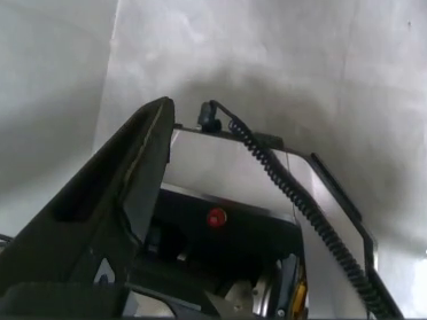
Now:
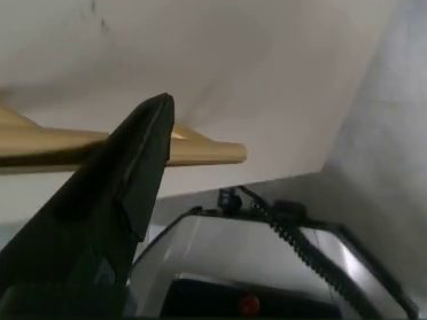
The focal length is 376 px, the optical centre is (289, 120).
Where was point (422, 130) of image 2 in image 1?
out of view
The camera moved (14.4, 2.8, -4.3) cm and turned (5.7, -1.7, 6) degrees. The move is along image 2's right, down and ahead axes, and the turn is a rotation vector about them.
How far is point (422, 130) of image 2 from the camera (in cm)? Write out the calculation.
Same point in image 1: out of view, so can't triangulate
Estimated depth ≈ 70.5 cm
